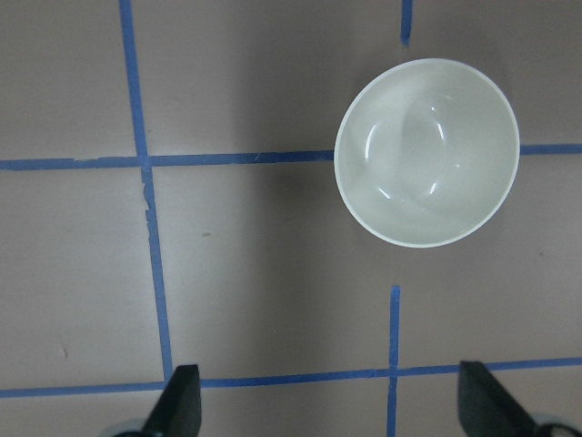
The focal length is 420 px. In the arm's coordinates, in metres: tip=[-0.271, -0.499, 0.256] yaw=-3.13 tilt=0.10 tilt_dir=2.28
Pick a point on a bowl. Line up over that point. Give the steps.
Bowl: pixel (427, 150)
Going straight down, the gripper lands at: (291, 229)
Gap right in the picture ≈ 0.131 m
Gap up in the picture ≈ 0.073 m
Picture right, in the arm's axes = (cos(yaw), sin(yaw)) = (cos(-3.13), sin(-3.13)) = (-1.000, -0.012)
Picture up, in the arm's axes = (-sin(yaw), cos(yaw)) = (0.012, -1.000)
Move = gap right * picture right + gap up * picture up = 0.131 * (-1.000, -0.012) + 0.073 * (0.012, -1.000) = (-0.130, -0.075) m
Target = tip + move = (-0.271, -0.499) + (-0.130, -0.075) = (-0.401, -0.574) m
Distance to move = sqrt((-0.130)^2 + (-0.075)^2) = 0.150 m
Already lined up (within 0.02 m)? 0.150 >= 0.02, so no
